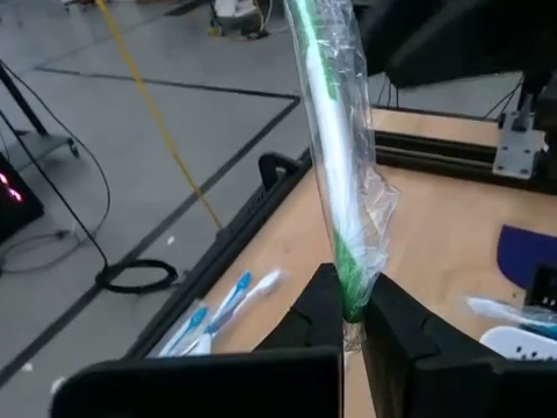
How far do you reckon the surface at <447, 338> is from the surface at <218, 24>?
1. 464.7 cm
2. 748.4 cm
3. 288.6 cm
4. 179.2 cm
1
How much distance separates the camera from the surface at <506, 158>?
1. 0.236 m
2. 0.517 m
2
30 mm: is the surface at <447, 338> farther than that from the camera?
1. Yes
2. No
1
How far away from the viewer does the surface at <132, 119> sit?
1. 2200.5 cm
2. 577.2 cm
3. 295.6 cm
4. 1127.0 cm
3
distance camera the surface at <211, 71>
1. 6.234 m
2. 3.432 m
2
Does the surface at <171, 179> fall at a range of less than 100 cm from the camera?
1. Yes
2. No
2
